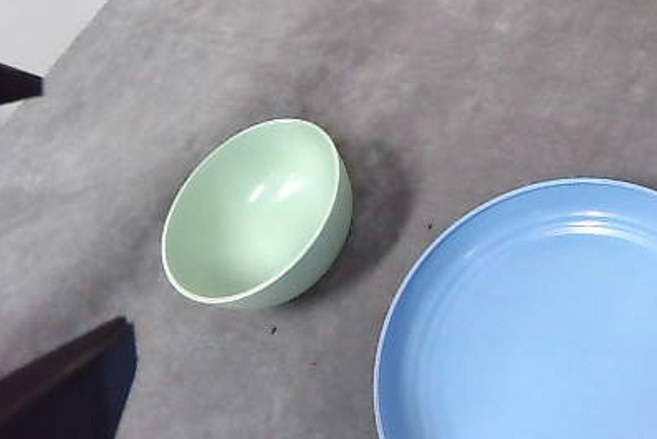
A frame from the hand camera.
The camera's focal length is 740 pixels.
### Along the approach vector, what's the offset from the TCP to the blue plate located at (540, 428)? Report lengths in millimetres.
193 millimetres

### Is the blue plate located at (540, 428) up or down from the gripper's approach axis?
down

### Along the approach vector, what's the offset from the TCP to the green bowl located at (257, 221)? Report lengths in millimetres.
388 millimetres

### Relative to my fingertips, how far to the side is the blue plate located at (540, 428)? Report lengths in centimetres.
right 6.5 centimetres

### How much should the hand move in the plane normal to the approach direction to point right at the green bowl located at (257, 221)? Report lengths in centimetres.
left 11.1 centimetres and down 16.7 centimetres

